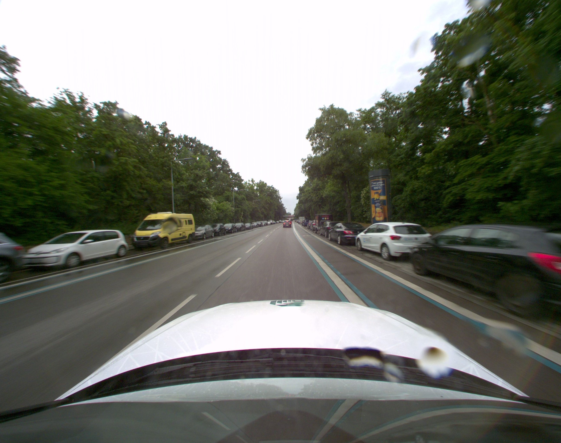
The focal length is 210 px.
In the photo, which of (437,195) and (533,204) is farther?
(437,195)

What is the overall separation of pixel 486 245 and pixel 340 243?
9455 millimetres

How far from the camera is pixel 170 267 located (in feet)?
24.2

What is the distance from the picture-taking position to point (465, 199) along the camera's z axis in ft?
48.6

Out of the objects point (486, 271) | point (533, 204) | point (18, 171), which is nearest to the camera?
point (486, 271)

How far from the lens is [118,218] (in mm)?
18552

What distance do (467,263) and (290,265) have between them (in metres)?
4.63

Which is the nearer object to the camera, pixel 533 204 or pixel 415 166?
pixel 533 204

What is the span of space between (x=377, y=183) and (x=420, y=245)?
32.7 ft

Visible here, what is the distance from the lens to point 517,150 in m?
7.62

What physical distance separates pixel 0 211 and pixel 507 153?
25.0 meters

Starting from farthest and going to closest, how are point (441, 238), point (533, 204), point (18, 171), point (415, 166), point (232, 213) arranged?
point (232, 213), point (415, 166), point (533, 204), point (18, 171), point (441, 238)

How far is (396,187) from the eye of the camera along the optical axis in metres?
24.4

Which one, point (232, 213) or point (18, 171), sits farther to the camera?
point (232, 213)

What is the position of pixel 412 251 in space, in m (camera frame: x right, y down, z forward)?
(3.78, 0.92, 6.21)

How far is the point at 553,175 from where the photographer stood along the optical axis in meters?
7.14

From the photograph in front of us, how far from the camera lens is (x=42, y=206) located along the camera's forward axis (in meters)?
10.7

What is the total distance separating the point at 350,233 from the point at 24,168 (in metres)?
16.6

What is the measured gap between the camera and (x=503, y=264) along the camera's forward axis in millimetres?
3562

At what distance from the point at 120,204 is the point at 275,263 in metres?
17.4

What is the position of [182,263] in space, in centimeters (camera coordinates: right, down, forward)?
(-399, 167, 824)

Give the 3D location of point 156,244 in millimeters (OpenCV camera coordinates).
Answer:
(-8405, 1539, 13775)

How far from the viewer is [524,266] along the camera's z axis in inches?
128
